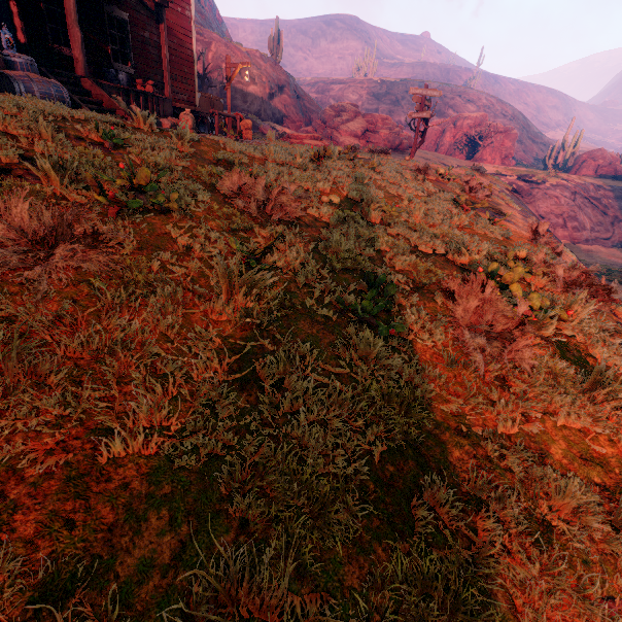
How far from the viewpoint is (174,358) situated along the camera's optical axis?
8.17 ft

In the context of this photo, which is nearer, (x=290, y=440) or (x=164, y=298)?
(x=290, y=440)

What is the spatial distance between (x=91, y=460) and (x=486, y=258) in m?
6.05

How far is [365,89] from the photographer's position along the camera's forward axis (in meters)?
59.1

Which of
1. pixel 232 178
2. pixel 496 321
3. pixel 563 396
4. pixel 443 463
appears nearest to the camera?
pixel 443 463

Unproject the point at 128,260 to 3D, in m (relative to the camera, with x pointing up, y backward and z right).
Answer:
(0.47, -3.07, -1.68)

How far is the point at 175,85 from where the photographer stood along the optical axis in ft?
45.7

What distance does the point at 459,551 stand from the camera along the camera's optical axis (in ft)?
6.19

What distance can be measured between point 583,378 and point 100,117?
811 cm

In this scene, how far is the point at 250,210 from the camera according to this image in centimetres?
455

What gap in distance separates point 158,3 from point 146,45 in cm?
253

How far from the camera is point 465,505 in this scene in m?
2.03

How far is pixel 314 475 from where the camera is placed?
6.26ft

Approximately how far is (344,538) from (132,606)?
98 cm

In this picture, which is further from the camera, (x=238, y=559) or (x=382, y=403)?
(x=382, y=403)

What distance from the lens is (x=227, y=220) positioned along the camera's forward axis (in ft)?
14.1

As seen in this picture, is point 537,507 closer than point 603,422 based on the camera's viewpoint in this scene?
Yes

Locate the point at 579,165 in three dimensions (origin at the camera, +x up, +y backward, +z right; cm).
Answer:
(1680, -3741, 3095)

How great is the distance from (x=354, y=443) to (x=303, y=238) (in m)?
3.12

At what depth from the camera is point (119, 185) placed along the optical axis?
157 inches

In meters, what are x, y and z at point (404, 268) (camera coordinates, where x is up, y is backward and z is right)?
(0.62, -4.73, 1.35)

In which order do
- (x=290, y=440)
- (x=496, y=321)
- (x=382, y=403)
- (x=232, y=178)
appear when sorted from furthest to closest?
(x=232, y=178) → (x=496, y=321) → (x=382, y=403) → (x=290, y=440)

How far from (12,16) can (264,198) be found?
1018cm
